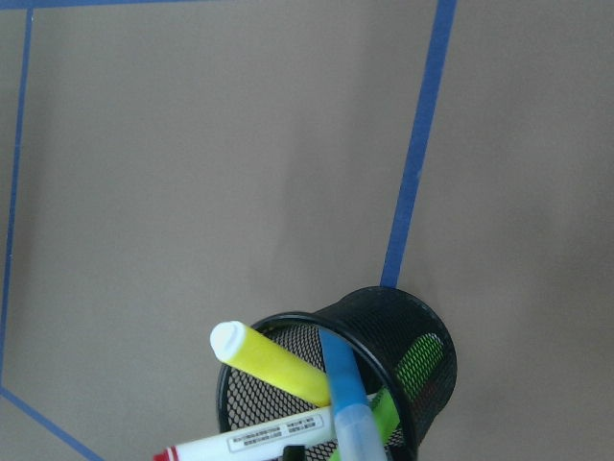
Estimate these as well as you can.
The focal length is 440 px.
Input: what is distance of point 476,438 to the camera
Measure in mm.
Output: Maybe 236 millimeters.
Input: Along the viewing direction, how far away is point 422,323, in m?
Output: About 0.23 meters.
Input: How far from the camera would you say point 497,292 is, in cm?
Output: About 23 centimeters.
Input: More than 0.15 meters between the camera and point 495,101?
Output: yep
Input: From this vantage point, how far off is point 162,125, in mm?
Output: 338 millimeters, roughly.
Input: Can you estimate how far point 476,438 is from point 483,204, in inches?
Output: 5 inches
